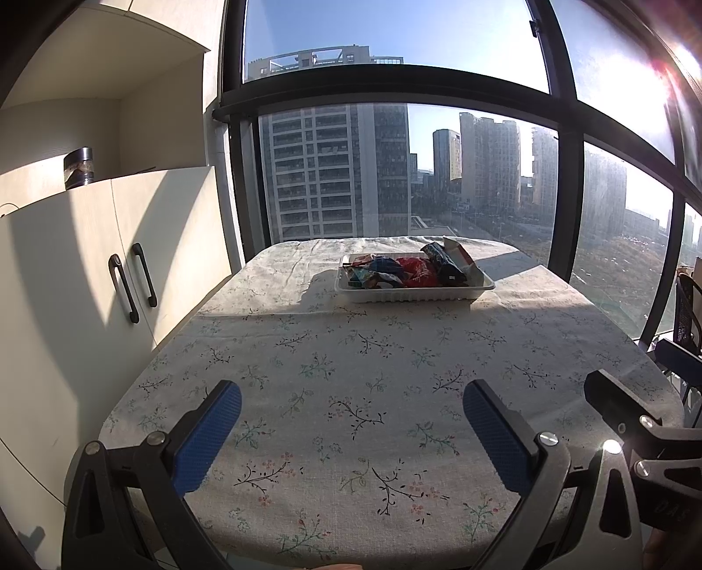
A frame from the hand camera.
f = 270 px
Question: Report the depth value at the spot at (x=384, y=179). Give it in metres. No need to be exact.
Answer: 0.79 m

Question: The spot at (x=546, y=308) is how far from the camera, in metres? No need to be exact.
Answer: 0.39 m

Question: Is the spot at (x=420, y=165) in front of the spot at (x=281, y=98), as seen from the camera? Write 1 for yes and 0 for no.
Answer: 0

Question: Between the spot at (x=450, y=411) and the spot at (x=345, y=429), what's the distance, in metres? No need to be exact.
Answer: 0.10 m

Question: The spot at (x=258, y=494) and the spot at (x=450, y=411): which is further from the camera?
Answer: the spot at (x=450, y=411)

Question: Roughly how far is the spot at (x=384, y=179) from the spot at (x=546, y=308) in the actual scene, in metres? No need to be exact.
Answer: 0.62 m

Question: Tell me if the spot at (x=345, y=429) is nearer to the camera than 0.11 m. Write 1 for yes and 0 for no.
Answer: 0

